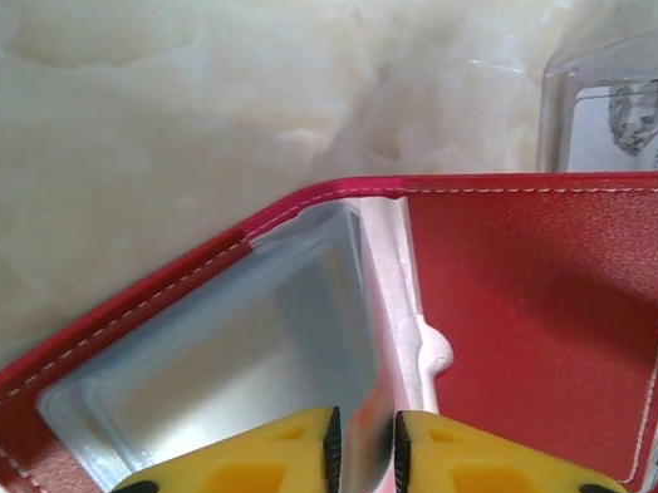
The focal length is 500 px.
Work out how far the gripper fingertips are from the silvery sleeve seen at (210, 374). I need it in inches.
=> 1.4in.
